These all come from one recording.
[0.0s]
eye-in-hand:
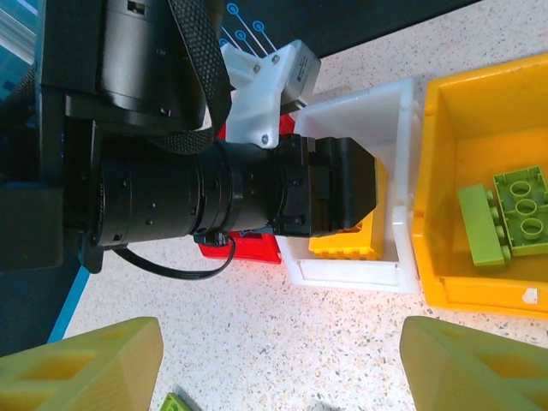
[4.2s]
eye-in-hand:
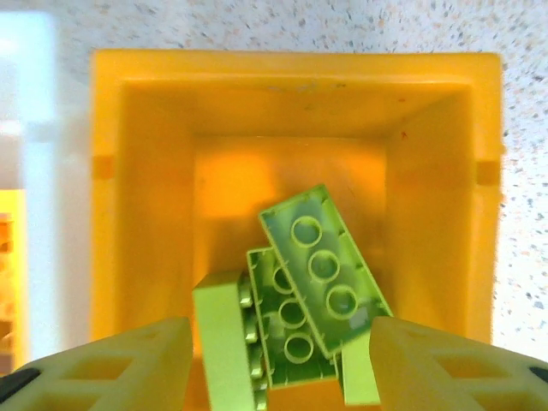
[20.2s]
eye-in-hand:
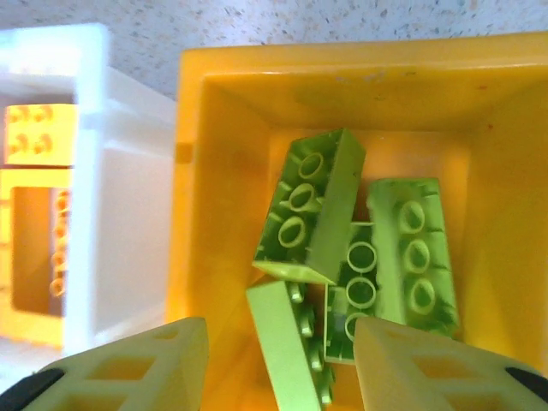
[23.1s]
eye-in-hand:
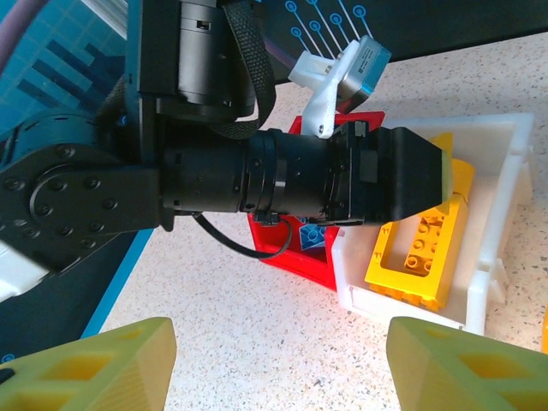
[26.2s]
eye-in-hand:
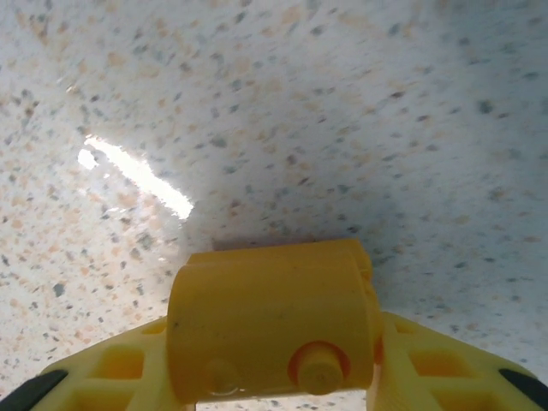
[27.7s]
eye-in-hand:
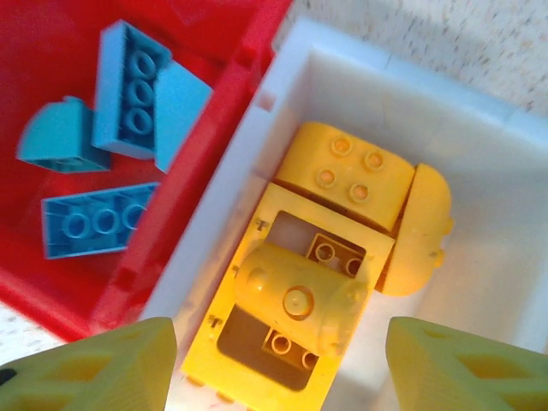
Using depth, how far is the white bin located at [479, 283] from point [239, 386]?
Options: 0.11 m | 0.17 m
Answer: 0.11 m
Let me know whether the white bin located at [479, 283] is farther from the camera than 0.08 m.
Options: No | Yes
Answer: Yes
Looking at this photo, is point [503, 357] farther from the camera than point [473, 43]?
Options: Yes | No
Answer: No
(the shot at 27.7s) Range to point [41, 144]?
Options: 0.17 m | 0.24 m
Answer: 0.17 m
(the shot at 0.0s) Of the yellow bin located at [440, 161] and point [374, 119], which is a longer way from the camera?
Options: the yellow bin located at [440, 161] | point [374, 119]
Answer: point [374, 119]
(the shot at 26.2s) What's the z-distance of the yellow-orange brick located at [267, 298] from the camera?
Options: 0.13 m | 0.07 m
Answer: 0.07 m
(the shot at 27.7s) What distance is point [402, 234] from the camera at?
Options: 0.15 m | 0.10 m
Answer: 0.15 m
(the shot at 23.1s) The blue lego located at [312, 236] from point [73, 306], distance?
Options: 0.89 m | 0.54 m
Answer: 0.54 m
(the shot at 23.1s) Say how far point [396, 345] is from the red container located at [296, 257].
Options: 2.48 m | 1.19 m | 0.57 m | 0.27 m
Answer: 0.27 m
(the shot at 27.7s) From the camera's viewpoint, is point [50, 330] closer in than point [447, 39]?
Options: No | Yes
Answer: Yes
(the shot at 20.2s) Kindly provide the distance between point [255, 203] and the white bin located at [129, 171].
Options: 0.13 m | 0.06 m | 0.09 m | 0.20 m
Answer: 0.06 m
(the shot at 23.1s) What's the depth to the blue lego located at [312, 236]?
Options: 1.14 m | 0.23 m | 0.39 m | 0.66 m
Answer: 0.39 m
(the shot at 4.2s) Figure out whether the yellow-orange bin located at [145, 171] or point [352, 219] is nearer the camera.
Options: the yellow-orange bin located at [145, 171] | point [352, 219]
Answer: the yellow-orange bin located at [145, 171]
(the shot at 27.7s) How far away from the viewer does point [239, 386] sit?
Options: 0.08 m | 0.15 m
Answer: 0.15 m
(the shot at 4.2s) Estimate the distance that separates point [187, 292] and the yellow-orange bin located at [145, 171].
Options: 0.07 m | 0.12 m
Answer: 0.07 m
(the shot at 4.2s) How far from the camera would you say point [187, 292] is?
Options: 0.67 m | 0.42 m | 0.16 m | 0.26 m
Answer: 0.16 m
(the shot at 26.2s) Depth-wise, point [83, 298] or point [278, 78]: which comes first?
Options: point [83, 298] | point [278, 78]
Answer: point [278, 78]
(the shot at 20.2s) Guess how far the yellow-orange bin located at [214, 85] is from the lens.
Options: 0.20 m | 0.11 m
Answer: 0.11 m
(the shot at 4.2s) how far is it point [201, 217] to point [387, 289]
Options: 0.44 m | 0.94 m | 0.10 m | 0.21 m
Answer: 0.10 m
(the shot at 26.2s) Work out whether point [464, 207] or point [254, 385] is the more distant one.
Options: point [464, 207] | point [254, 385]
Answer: point [464, 207]
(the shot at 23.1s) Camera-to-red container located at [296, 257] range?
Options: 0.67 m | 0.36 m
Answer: 0.36 m
